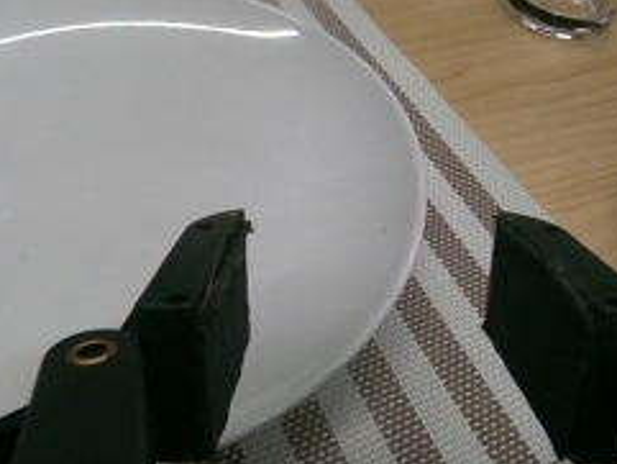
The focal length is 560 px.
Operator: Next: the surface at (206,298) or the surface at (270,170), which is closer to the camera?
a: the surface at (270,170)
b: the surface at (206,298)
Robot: b
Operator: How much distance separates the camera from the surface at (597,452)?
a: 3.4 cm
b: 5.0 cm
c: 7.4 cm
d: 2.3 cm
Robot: c
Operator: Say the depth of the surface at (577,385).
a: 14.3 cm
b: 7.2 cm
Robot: b
